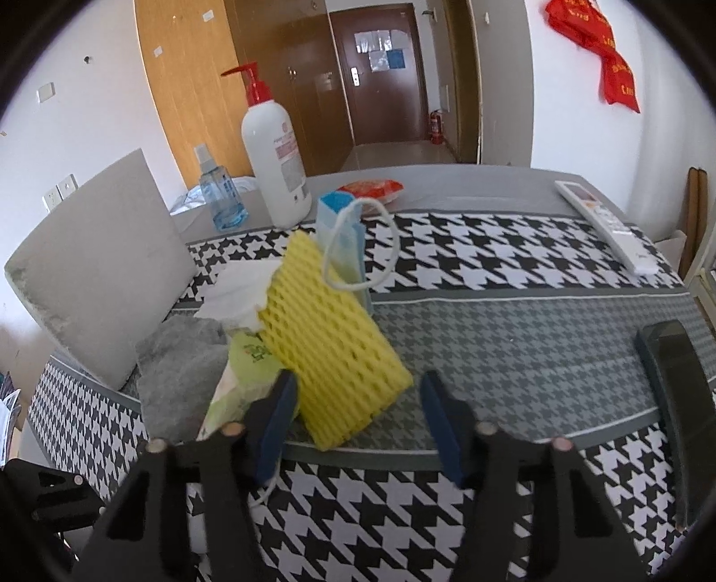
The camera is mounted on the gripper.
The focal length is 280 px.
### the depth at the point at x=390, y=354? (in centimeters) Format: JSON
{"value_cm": 11.1}

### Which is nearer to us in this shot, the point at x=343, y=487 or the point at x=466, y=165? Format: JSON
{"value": "point at x=343, y=487"}

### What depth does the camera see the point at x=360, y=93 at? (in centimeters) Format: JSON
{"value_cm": 272.9}

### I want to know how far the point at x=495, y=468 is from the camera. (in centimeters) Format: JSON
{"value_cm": 5.6}

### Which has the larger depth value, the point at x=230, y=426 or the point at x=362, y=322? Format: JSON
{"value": "point at x=362, y=322"}

